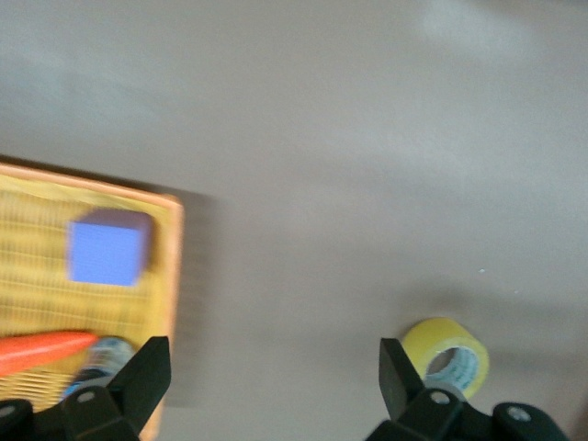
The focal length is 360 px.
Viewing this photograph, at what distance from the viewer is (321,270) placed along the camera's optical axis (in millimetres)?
450

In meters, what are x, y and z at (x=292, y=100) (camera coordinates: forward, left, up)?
(0.393, 0.005, 0.137)

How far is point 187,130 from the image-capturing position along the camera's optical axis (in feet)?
1.260

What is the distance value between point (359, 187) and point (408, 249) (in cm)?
10.8

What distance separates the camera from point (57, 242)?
1.268 feet

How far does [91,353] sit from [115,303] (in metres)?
0.058

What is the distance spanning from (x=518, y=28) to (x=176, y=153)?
0.419m

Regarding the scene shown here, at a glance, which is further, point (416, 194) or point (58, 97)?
point (416, 194)

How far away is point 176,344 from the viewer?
1.453ft

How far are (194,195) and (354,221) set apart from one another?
19.3 centimetres

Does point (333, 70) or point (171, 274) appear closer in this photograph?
point (171, 274)

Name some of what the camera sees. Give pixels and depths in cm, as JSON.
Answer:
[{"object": "blue cube", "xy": [108, 251], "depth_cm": 33.6}]

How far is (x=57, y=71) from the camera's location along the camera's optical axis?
351 mm

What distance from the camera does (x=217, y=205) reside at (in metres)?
0.408

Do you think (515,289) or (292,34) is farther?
(515,289)

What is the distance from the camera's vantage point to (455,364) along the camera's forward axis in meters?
0.510

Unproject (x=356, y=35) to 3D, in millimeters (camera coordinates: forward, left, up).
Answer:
(387, -66, 207)

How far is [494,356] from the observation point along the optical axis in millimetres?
530
